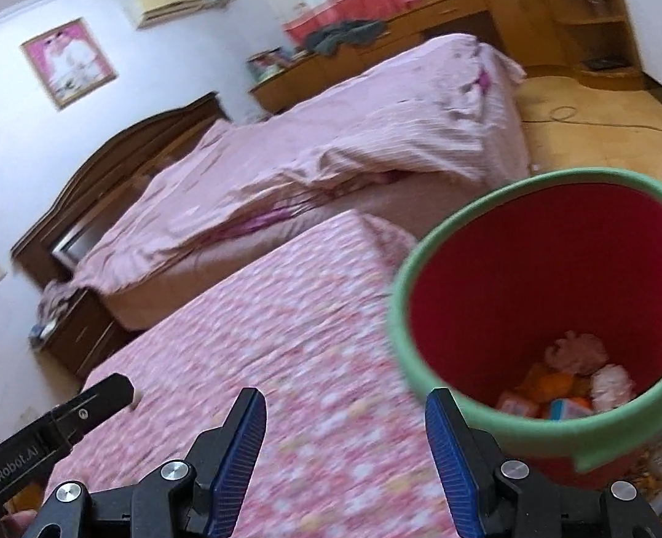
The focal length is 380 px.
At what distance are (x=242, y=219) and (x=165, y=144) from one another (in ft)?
6.292

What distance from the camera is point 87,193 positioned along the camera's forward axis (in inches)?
78.49

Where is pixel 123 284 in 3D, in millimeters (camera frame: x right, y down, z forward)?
(-921, 53, 1506)

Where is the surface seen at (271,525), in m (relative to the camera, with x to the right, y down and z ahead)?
(-0.041, 0.165, 0.205)

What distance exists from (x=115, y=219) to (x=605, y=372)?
2.449 m

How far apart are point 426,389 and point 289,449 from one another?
0.111 m

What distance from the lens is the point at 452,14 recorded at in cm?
228.8

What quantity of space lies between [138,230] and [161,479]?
199.5cm

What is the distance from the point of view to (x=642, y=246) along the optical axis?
0.243m

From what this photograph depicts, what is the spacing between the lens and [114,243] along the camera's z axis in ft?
6.053

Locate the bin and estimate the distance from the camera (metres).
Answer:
(554, 321), 0.386 metres

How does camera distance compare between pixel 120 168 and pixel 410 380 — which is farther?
pixel 120 168

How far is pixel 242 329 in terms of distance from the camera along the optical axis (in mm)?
417

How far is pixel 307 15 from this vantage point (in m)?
2.947

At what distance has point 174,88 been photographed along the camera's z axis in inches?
105.53

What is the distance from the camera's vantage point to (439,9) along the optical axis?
230.0 centimetres

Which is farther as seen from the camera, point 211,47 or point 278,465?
point 211,47

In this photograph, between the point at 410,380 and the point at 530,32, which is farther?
the point at 530,32
